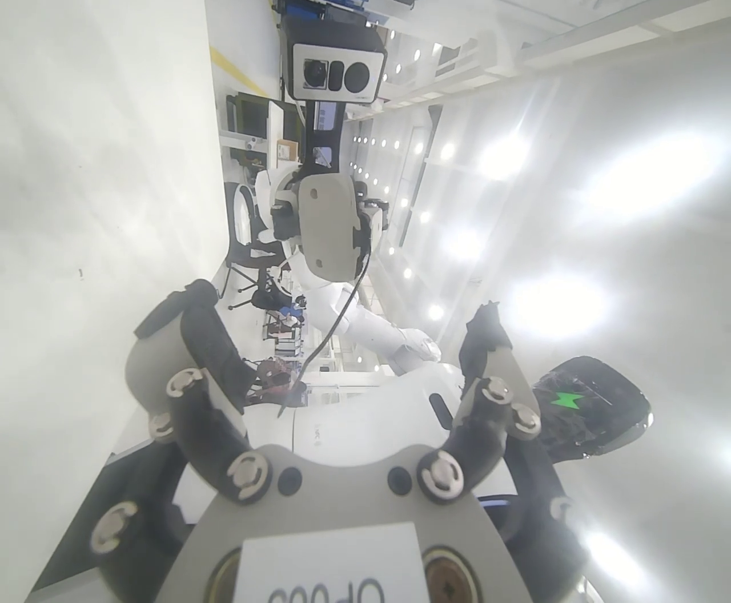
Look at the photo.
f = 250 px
Looking through the camera, the spot at <625, 64> is about ten feet away.
The real-world distance between the spot at <214, 131> and the spot at <612, 564> is approximately eighteen feet.
From the lens, the spot at <214, 131> is about two feet away.
In camera coordinates, the spot at <209, 218> has a depth of two feet.
